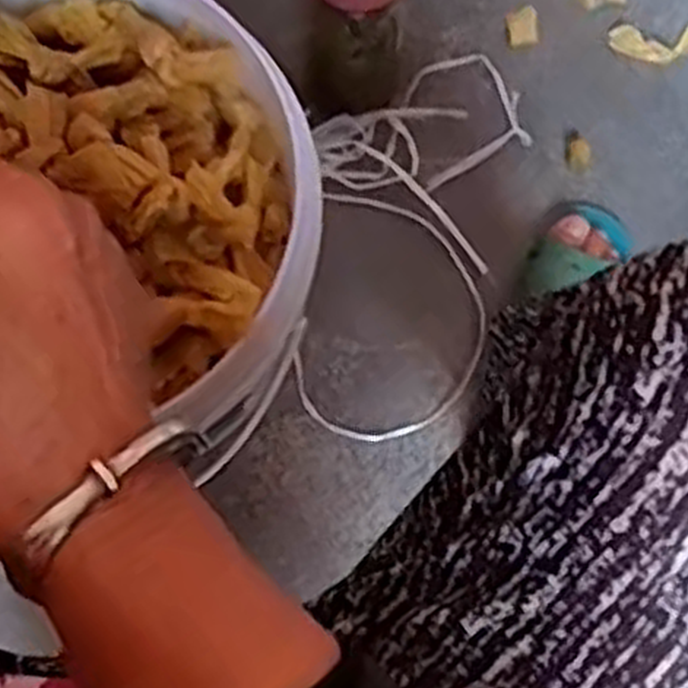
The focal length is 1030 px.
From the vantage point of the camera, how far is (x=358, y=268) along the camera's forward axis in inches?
29.72

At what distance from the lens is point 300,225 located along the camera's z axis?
0.486m

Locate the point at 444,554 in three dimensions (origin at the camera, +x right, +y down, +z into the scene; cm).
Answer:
(3.1, 6.4, 31.5)

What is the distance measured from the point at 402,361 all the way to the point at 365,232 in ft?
0.331

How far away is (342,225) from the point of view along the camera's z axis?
0.761 metres

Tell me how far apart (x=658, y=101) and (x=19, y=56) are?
47.4 centimetres

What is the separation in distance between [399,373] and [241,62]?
0.926ft

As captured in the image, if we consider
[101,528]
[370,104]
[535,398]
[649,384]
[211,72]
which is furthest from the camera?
[370,104]

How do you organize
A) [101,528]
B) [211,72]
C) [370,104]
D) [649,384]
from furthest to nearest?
[370,104] → [211,72] → [649,384] → [101,528]

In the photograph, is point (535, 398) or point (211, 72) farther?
point (211, 72)

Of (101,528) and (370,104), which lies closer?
(101,528)

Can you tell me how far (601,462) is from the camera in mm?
284

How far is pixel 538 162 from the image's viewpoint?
76.4 cm

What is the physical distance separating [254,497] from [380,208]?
0.228 metres

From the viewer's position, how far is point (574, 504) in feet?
0.939

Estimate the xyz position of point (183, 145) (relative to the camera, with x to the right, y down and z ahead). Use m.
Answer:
(-0.082, -0.102, 0.527)

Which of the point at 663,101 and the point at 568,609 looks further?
the point at 663,101

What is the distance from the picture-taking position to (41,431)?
230 millimetres

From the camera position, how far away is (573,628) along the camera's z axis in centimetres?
28.3

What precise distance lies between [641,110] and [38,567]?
0.654 m

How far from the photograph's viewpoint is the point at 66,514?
0.758 feet

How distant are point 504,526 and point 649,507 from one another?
0.043 m

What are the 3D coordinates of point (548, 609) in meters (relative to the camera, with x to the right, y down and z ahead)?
(0.057, 0.074, 0.287)
